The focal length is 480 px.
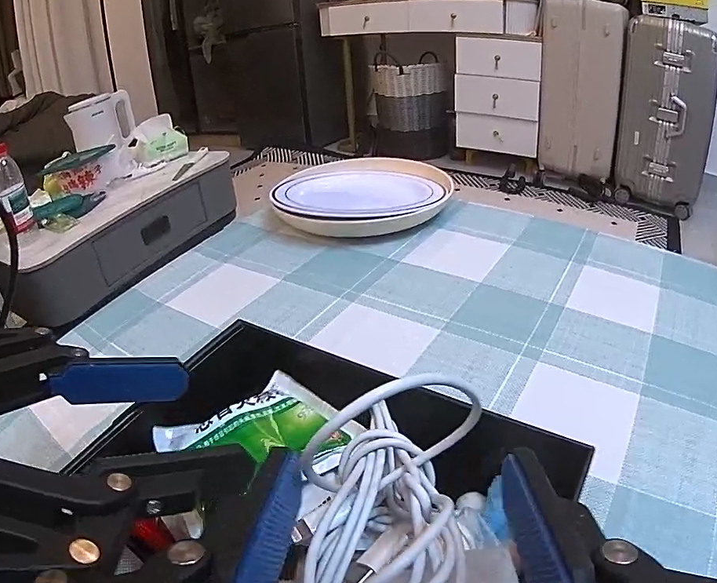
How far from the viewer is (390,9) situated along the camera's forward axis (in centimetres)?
174.5

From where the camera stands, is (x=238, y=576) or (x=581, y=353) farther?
(x=581, y=353)

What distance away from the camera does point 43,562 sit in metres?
0.075

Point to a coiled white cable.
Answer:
(380, 529)

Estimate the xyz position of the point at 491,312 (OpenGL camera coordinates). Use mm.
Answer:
(99, -15, -351)

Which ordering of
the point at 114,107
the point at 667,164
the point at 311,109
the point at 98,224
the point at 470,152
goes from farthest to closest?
the point at 311,109 → the point at 470,152 → the point at 667,164 → the point at 114,107 → the point at 98,224

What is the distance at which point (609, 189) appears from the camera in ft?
5.353

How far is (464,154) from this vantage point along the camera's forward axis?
6.511 ft

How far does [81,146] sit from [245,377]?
4.203ft

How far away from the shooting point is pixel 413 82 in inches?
74.14

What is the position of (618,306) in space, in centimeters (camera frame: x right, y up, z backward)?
(20.6, -0.8, -34.5)

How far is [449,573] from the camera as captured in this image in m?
0.098

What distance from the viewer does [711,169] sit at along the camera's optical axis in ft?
5.627

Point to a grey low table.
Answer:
(129,223)

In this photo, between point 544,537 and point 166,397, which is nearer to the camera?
point 544,537

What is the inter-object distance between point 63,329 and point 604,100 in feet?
5.798

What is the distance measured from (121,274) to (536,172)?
5.044ft

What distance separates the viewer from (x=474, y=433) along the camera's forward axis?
18.0 centimetres

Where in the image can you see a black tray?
[535,435]

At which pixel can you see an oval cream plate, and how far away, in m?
[363, 226], 0.442 m

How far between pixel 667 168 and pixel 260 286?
161.3 cm
